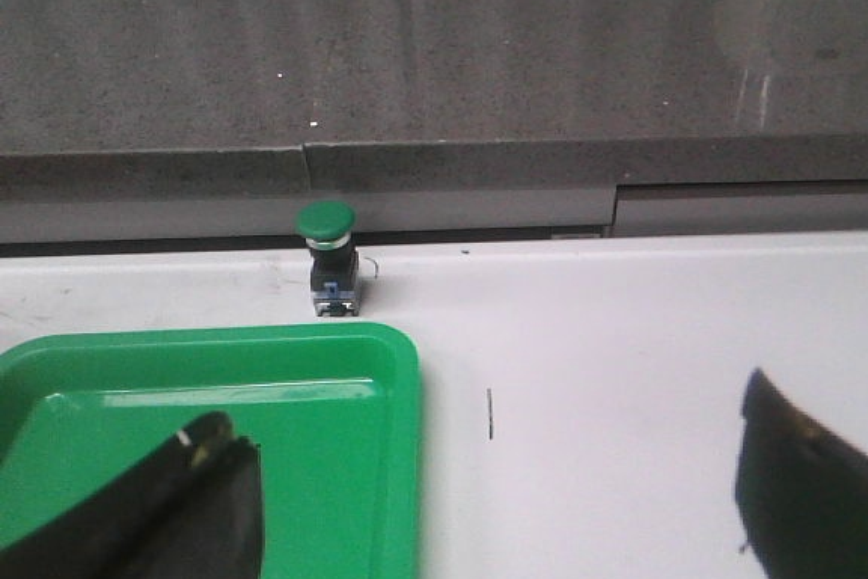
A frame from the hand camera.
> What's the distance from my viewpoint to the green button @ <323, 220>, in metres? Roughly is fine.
0.48 m
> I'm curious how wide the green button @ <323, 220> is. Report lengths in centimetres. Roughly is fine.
4 cm
